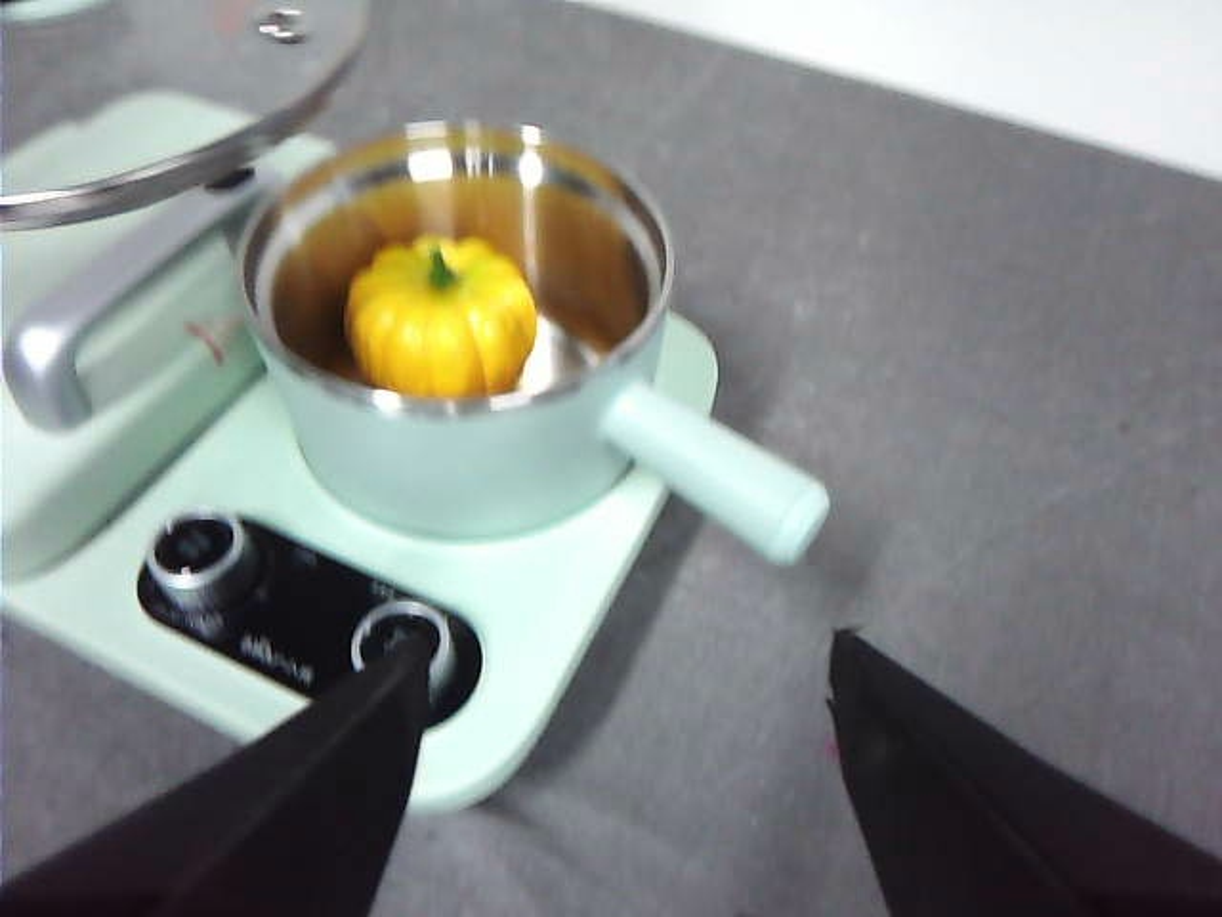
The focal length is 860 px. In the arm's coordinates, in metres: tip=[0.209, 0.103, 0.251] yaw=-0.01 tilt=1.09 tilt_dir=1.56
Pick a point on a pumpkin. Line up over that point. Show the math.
Pumpkin: pixel (442, 316)
Where the gripper would land: below the picture
Gap right in the picture ≈ -0.074 m
Gap up in the picture ≈ 0.209 m
Picture right, in the arm's axes = (cos(yaw), sin(yaw)) = (cos(-0.01), sin(-0.01)) = (1.000, -0.010)
Picture up, in the arm's axes = (-sin(yaw), cos(yaw)) = (0.010, 1.000)
Move = gap right × picture right + gap up × picture up = -0.074 × (1.000, -0.010) + 0.209 × (0.010, 1.000) = (-0.072, 0.210) m
New position = tip + move = (0.209, 0.103) + (-0.072, 0.210) = (0.137, 0.313) m
Distance to move = √((-0.072)² + 0.210²) = 0.222 m
Already lined up (within 0.02 m)? 0.222 ≥ 0.02, so no
